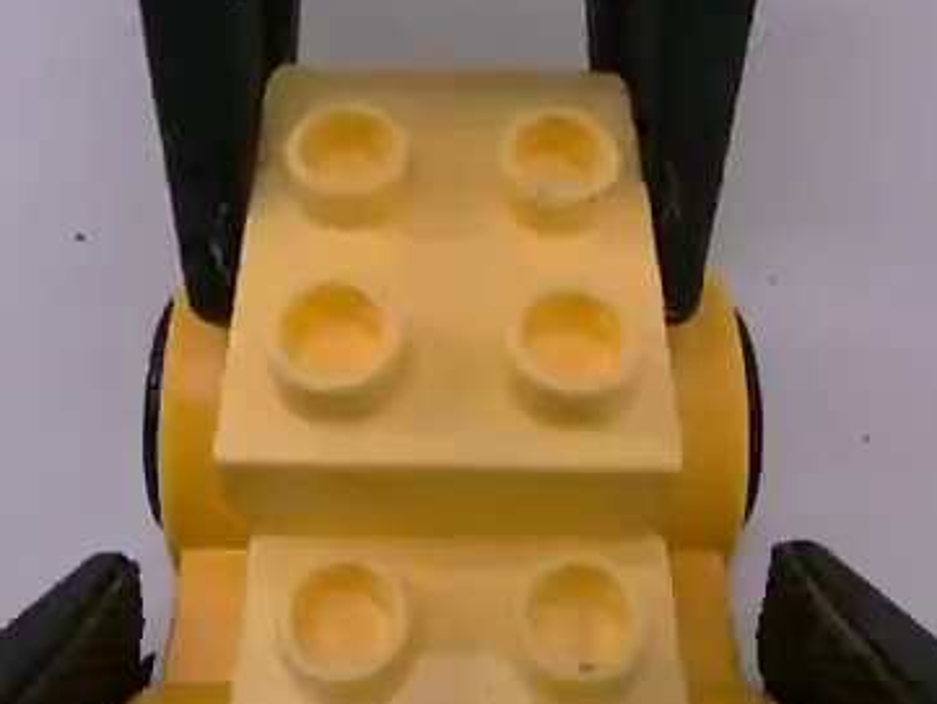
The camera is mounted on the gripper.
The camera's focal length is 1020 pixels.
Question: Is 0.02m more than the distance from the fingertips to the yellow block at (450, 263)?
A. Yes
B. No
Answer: B.

